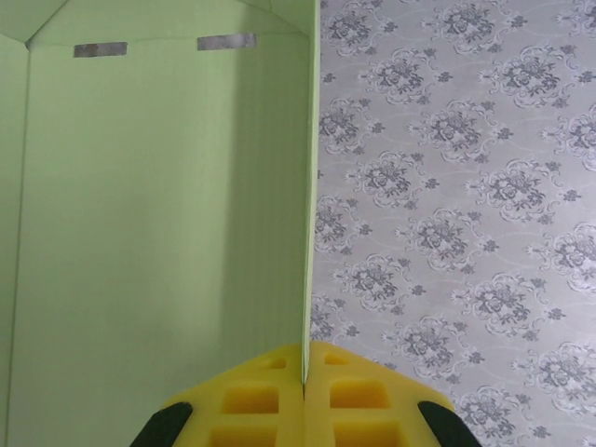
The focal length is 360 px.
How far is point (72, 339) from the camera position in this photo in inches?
4.69

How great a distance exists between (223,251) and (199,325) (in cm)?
2.4

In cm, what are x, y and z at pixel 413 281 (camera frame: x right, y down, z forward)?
(12.5, 6.3, 39.5)

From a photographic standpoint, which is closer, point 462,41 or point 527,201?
point 527,201

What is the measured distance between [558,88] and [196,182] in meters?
0.40

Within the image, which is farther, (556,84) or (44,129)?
(556,84)

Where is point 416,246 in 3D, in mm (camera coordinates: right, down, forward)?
(128, 24, 395)

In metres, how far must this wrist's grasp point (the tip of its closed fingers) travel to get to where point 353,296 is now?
0.33

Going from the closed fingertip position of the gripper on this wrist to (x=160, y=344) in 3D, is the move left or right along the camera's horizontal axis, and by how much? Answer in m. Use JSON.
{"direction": "left", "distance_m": 0.045}

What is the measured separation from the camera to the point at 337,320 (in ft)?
1.37

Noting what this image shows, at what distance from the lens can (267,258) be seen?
0.362ft

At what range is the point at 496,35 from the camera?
378 mm

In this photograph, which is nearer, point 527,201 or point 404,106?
point 527,201

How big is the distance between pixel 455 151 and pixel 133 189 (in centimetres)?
35.4

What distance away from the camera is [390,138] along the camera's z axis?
1.337 ft

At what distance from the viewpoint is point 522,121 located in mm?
368

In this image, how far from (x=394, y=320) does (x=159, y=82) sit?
353 millimetres

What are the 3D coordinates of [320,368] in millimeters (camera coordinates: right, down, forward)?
(5, 30, 76)

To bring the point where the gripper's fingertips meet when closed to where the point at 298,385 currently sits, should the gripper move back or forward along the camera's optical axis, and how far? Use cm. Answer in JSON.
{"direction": "back", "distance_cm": 2.3}

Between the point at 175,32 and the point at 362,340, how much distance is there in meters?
0.37

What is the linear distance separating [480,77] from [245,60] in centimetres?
35.3

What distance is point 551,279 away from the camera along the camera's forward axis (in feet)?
1.17

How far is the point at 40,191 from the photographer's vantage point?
0.12 metres

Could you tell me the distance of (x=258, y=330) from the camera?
110 millimetres

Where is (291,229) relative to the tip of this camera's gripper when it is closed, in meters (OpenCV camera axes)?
(-0.003, -0.034, 0.017)
